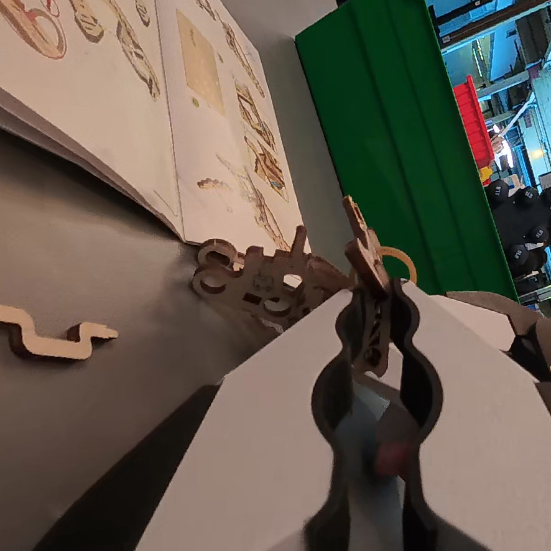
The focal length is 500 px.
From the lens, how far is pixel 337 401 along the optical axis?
10.4cm

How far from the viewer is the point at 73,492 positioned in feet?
0.37

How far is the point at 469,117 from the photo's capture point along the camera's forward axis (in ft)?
5.32

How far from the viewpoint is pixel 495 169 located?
11.529ft

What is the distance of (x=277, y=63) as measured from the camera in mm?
364

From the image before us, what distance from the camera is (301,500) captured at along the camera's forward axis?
0.07 metres

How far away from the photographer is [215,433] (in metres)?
0.09
